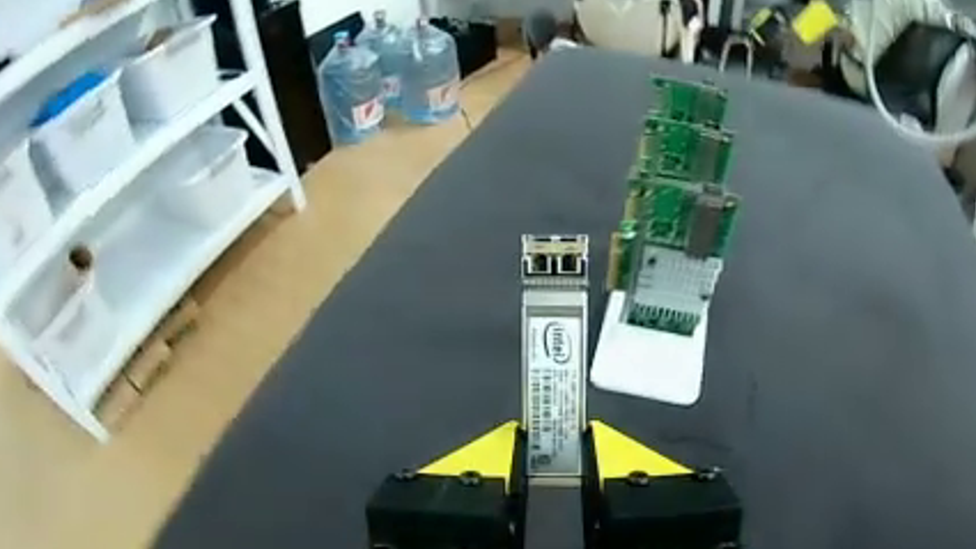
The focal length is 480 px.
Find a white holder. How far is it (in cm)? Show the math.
Position in the image: (646, 361)
Opposite edges: (598, 337), (703, 363)
Span in the image = sqrt((703 - 598)^2 + (363 - 337)^2) = 108 px
True span ≈ 8.2 cm
Depth = focal length * true span / span in the image = 480 * 8.2 / 108 = 36.4 cm
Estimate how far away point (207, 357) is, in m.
1.151
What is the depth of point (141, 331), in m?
0.998
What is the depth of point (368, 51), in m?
1.880
